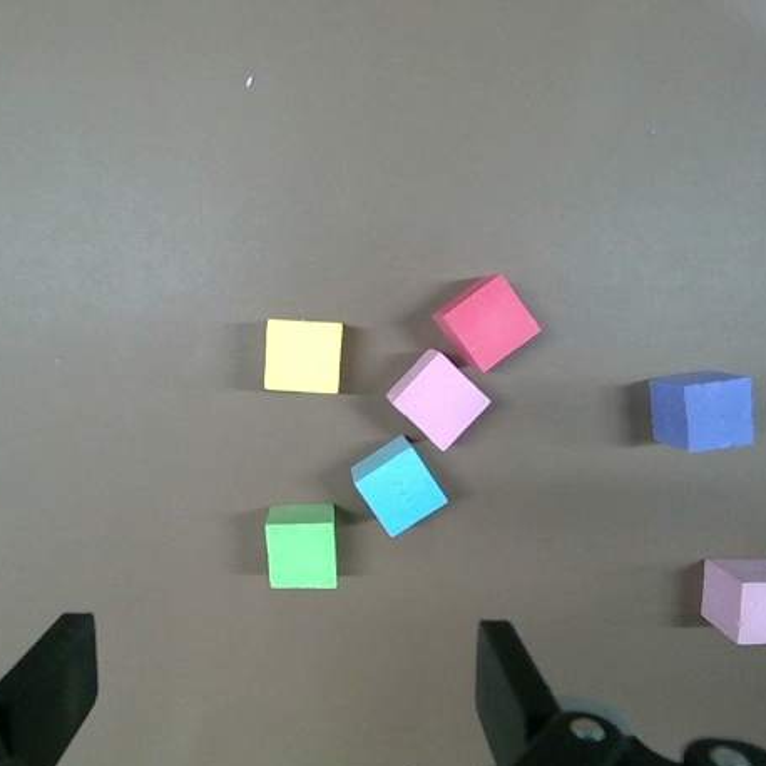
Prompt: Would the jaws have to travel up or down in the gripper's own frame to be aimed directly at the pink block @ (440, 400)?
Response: For pointing at the pink block @ (440, 400), the required vertical shift in the gripper's frame is up.

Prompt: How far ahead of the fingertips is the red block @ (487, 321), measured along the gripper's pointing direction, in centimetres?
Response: About 38.6 cm.

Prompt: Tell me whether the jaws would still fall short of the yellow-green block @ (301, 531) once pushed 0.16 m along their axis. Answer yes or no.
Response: Yes.

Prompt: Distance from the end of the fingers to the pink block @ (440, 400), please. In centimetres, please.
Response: Something like 40.4 cm.

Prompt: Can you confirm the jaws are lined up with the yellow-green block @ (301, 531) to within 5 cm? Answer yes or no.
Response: No.

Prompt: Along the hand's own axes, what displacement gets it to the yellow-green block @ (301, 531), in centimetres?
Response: Move the gripper 1.3 cm left, 7.9 cm down and 39.4 cm forward.

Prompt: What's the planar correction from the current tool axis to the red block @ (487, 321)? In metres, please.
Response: The in-plane displacement from the gripper axis to the red block @ (487, 321) amounts to 0.142 m right and 0.101 m up.

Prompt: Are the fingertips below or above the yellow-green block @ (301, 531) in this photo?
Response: The fingertips appear below the yellow-green block @ (301, 531) in the photo.

